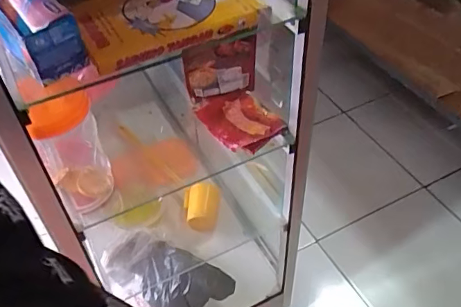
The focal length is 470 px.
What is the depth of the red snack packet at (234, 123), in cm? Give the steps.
Endpoints: (209, 98), (266, 144)
Real size ≈ 11.3 cm
Apparent size = √((266 − 209)² + (144 − 98)²) = 73 px
Distance = focal length × real size / apparent size = 470 × 11.3 / 73 = 72.8 cm
